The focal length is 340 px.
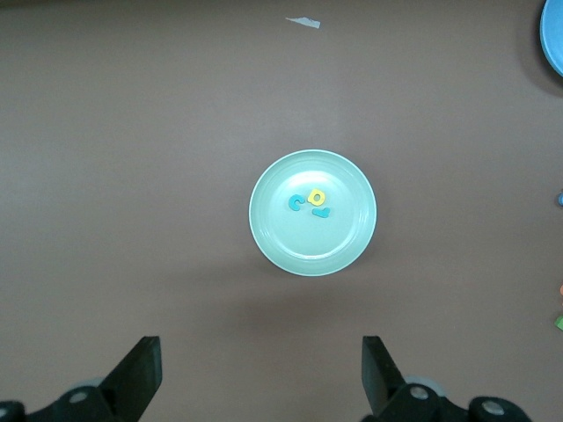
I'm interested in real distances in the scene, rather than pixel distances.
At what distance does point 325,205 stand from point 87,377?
499 millimetres

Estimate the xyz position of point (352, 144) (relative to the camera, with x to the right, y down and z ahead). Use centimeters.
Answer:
(11.0, -11.3, 54.9)

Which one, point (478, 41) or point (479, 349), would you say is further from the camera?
point (479, 349)

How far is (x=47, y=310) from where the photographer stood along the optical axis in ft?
1.865

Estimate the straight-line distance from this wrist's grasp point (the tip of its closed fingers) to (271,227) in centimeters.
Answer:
38.7

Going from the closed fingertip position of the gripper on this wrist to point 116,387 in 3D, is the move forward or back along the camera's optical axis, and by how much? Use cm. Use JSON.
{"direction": "back", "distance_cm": 5.1}

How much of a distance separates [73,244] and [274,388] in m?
0.414

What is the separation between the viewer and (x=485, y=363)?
0.576 meters

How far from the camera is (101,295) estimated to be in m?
0.566

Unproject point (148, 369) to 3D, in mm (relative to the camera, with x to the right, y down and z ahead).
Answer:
(-54, 62, 135)

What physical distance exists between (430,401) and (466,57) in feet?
1.933

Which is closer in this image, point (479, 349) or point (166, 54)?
point (166, 54)

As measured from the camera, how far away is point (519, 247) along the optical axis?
56.1cm

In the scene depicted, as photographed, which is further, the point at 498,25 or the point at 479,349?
the point at 479,349

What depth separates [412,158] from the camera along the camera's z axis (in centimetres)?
55.0

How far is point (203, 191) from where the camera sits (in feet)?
1.816

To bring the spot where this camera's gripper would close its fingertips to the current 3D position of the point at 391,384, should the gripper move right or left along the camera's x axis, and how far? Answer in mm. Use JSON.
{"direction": "right", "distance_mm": 46}

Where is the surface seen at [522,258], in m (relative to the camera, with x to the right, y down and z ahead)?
(0.396, 0.074, 0.563)

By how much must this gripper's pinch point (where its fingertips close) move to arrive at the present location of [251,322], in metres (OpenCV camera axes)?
(-0.045, 0.118, 0.405)

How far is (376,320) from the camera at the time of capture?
1.869 feet

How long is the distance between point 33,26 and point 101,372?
1.879ft

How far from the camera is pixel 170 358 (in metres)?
0.574

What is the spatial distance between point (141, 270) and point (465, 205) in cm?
54.6

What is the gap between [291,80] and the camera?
1.775ft

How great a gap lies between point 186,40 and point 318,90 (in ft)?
0.728
